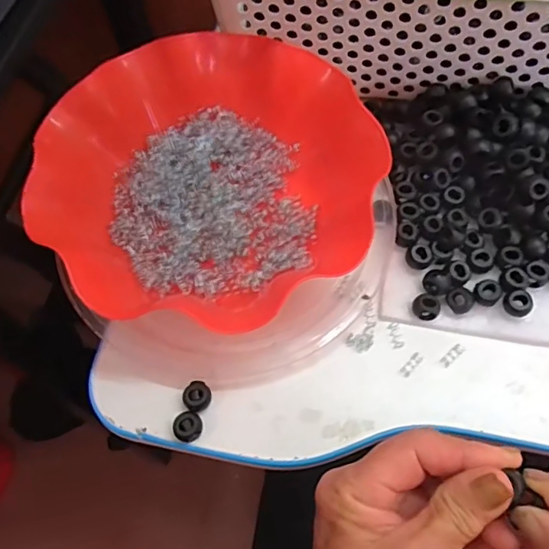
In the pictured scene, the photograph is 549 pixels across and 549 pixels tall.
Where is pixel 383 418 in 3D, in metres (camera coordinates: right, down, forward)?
(0.068, 0.090, 0.339)

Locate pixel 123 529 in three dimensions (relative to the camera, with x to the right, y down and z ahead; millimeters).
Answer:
(-256, 433, 918)

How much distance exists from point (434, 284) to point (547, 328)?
0.253 ft

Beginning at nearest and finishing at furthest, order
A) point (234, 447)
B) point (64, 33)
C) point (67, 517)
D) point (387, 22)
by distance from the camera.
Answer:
1. point (234, 447)
2. point (387, 22)
3. point (64, 33)
4. point (67, 517)

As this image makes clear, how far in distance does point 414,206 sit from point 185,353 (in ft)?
0.62

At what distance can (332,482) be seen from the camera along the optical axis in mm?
255

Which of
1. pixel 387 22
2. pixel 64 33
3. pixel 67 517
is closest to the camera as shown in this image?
pixel 387 22

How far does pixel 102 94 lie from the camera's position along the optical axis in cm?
39.1

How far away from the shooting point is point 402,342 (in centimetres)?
35.6

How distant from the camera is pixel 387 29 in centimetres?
37.5

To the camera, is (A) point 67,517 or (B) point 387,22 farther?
(A) point 67,517

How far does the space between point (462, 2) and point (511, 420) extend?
265 mm

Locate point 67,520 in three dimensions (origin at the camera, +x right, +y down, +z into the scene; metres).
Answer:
(-0.351, 0.417, 0.918)

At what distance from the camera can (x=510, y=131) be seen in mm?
374

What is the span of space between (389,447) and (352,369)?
9.9 cm

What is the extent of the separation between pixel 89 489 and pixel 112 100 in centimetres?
75.4

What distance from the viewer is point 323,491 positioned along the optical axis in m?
0.25

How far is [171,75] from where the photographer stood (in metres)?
0.40

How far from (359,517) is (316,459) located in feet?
0.29

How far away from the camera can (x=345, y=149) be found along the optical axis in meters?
0.39

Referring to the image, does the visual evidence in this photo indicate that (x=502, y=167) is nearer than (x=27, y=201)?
No

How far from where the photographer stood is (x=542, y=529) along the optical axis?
0.23 m
